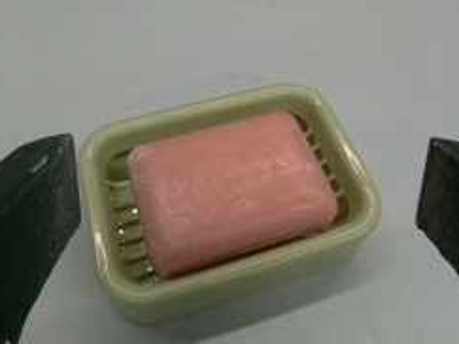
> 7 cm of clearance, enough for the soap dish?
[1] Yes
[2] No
2
